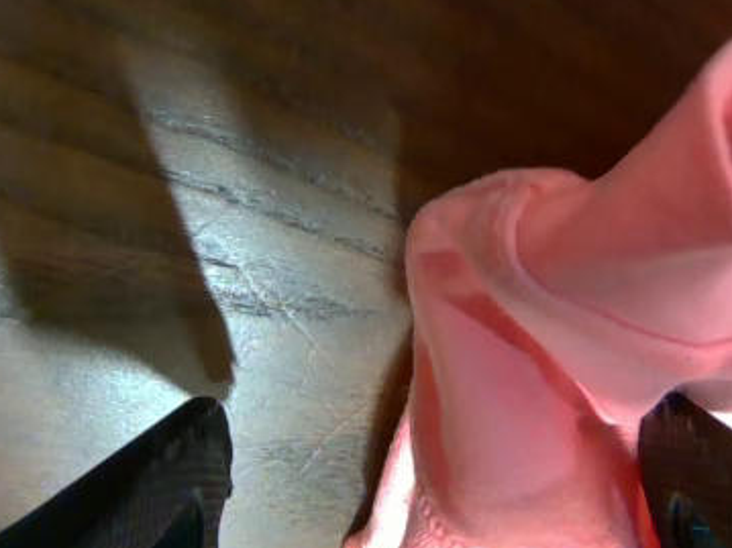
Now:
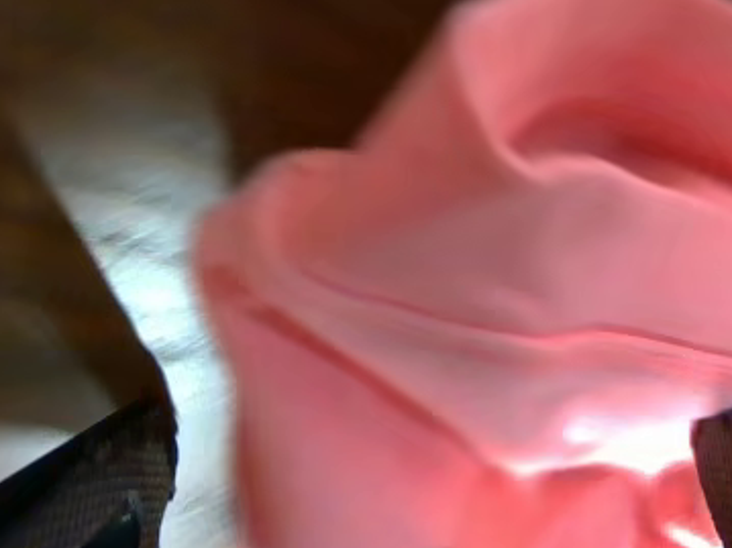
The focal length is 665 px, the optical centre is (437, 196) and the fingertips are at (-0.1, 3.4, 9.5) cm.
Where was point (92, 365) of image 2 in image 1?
[183, 310]
